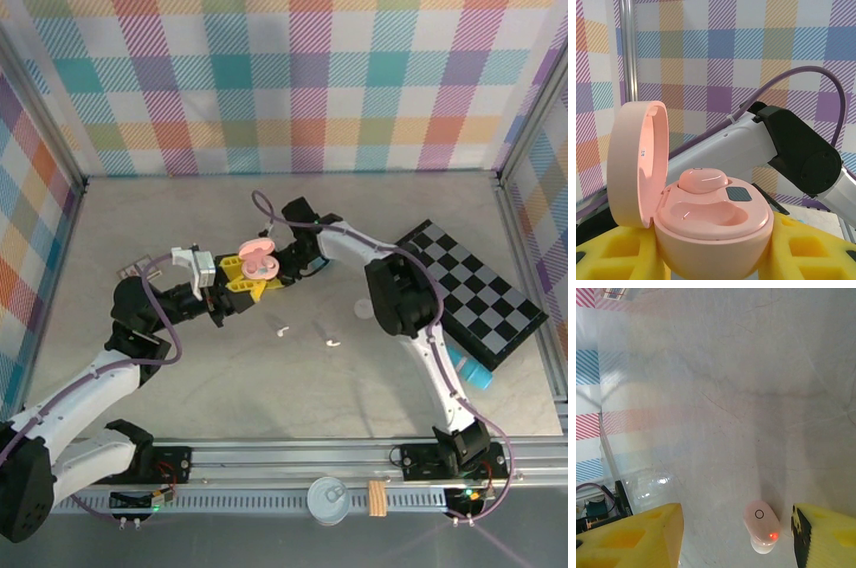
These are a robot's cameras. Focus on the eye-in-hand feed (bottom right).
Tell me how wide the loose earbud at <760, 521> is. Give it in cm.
1.6 centimetres

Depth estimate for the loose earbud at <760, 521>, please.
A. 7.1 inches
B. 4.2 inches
B. 4.2 inches

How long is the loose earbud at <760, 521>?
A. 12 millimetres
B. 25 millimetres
B. 25 millimetres

